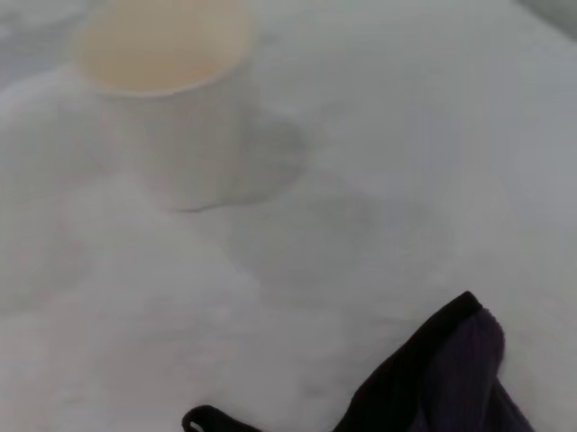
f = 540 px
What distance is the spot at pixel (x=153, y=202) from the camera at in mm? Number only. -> 277
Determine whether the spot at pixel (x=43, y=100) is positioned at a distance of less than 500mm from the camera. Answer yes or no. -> Yes.
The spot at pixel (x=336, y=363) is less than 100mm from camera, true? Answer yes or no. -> No.
